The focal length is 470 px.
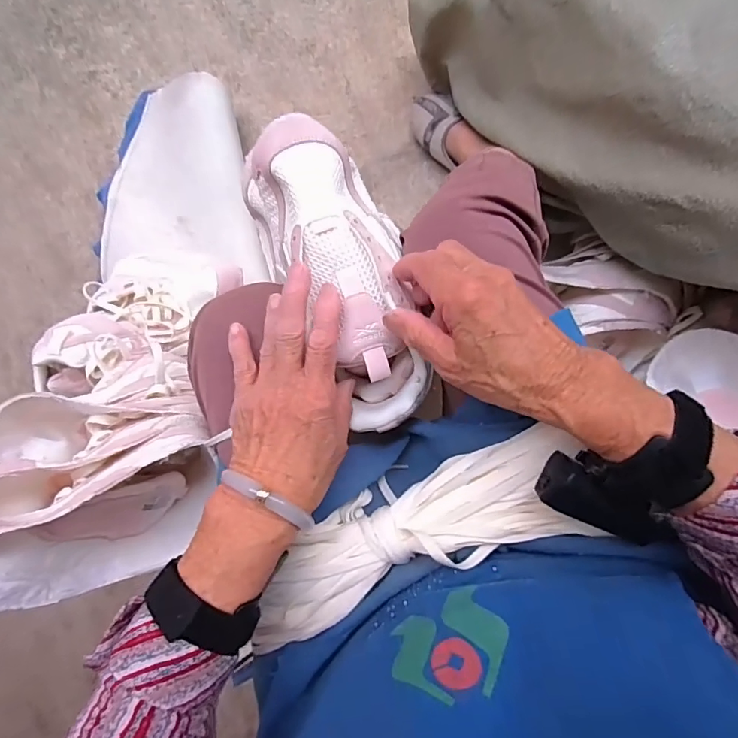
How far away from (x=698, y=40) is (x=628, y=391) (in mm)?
380

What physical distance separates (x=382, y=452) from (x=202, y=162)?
602 millimetres

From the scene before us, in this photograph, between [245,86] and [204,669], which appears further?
[245,86]

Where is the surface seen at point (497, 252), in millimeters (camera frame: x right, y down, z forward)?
(95, -86, 349)

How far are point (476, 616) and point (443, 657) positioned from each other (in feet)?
0.10

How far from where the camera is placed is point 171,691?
246mm

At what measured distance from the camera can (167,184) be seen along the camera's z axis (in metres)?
0.74

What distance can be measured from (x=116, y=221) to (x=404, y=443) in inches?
24.93

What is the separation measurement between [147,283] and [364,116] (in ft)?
1.48

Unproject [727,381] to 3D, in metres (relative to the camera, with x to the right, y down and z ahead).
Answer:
(0.409, 0.014, 0.540)

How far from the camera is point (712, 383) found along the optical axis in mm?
547

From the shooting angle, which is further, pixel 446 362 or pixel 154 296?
pixel 154 296

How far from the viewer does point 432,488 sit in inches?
13.77

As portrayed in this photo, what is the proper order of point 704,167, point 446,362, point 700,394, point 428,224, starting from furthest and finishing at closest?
1. point 700,394
2. point 704,167
3. point 428,224
4. point 446,362

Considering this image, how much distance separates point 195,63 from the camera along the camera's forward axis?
2.742 ft

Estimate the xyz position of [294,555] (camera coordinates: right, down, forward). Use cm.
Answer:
(-5.4, 13.7, 34.6)

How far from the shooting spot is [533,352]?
0.847 ft

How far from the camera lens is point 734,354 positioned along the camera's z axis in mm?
540

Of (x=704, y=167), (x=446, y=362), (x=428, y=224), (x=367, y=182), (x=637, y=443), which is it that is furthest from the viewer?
(x=367, y=182)

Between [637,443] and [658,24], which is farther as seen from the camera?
[658,24]

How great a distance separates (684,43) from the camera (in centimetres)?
42.4

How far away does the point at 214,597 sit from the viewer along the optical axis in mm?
264

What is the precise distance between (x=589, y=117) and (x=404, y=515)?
0.45 m
